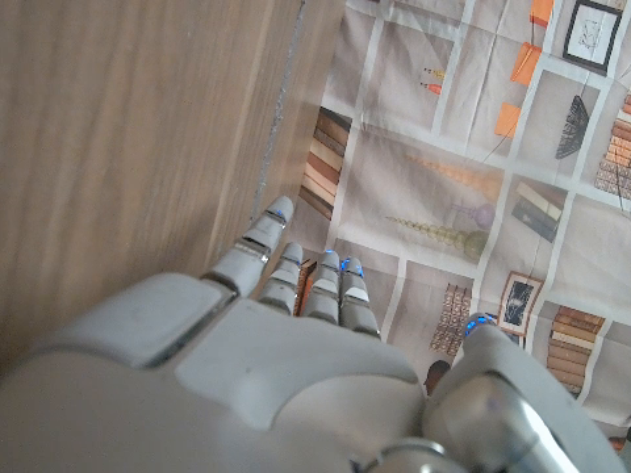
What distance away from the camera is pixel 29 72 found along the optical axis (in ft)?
0.28

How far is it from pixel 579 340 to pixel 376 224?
1.580 ft

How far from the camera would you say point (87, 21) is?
0.10m

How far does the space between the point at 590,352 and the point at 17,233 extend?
81.6 centimetres

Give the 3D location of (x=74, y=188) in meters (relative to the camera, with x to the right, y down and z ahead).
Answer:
(-0.073, -0.013, 0.105)

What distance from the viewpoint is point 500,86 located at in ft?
1.66

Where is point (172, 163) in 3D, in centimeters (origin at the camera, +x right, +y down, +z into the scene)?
(-6.5, -3.1, 15.1)

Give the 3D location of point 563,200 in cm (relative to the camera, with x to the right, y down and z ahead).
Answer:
(48.4, -6.6, 51.0)

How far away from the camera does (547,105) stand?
0.50 metres

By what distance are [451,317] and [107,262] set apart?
56.0cm

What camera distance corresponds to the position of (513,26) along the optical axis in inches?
19.29

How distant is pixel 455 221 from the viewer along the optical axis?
1.749 ft

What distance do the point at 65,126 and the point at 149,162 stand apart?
38 mm

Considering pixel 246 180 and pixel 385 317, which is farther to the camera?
pixel 385 317

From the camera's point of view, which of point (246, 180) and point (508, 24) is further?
point (508, 24)

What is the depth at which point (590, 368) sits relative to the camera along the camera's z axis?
0.53 metres

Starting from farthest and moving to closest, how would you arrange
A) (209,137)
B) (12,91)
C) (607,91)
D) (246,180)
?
(607,91)
(246,180)
(209,137)
(12,91)

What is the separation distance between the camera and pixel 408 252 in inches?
21.56

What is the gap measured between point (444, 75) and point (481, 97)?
7.9 cm

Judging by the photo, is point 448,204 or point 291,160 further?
point 448,204

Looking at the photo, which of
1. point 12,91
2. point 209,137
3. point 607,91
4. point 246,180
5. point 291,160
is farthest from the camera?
point 607,91

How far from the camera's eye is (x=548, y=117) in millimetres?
501

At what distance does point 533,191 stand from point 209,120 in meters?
0.59
